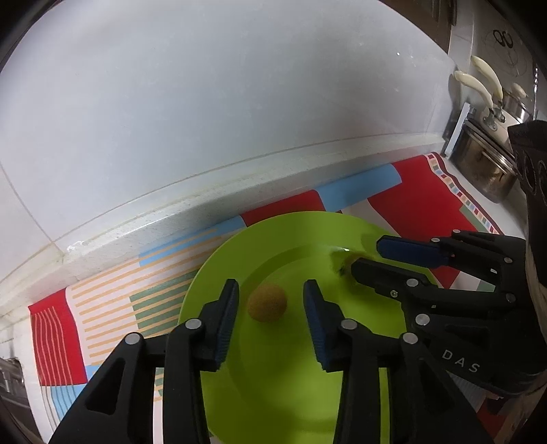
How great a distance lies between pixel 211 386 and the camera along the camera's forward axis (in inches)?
4.09

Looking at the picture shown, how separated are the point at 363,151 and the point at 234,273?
0.213 meters

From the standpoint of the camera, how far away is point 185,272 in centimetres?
16.6

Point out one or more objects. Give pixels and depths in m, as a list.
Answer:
- lime green plate (274, 393): 0.111 m
- round tan fruit (267, 302): 0.135 m

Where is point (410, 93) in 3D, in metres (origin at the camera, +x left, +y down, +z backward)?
(-0.205, -0.204, -0.205)

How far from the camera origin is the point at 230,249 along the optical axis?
0.167 metres

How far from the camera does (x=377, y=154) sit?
24.6cm

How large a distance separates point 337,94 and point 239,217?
0.516 feet

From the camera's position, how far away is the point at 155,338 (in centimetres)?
7.3

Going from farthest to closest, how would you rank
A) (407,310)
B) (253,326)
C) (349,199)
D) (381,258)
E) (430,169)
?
(430,169)
(349,199)
(381,258)
(253,326)
(407,310)

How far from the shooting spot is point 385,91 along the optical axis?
0.187 m

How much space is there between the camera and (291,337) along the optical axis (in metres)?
0.138

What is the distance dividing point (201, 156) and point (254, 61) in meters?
0.086

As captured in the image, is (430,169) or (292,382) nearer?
(292,382)

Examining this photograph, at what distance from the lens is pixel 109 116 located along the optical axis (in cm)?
9.1

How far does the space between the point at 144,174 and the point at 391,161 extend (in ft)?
1.049

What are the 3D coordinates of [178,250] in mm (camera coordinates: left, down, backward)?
(82, 16, -173)

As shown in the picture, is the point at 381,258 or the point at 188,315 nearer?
the point at 188,315
